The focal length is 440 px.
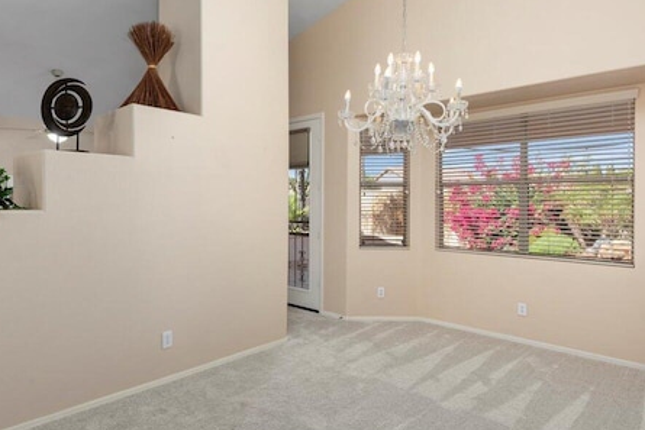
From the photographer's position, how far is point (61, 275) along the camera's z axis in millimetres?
2593

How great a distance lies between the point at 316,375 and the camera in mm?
3260

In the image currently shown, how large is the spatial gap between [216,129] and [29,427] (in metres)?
2.25

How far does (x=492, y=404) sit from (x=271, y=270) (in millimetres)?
2007

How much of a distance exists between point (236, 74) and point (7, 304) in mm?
2270

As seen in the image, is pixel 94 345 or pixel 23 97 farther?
pixel 23 97

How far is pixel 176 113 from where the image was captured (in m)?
3.12

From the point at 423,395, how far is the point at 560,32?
112 inches

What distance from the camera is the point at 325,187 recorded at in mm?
4928

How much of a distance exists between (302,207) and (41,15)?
10.5 feet

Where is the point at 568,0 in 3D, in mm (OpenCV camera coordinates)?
(1854, -1618, 3280)

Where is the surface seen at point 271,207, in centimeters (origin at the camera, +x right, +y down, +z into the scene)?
(-46, -7, 390)

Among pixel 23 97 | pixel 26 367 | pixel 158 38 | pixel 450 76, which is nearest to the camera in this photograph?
pixel 26 367

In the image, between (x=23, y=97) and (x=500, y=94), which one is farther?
(x=23, y=97)

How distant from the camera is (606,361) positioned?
12.0 ft

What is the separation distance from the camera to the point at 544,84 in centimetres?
348

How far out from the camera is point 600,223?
3.74m

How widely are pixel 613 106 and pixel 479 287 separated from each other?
1957mm

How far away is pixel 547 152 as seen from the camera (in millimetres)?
3963

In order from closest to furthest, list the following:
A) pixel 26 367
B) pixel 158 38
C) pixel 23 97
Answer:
pixel 26 367
pixel 158 38
pixel 23 97

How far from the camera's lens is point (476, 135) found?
172 inches

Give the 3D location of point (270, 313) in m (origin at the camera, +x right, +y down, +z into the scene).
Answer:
(-0.47, 0.87, 3.90)

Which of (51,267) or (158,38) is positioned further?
(158,38)
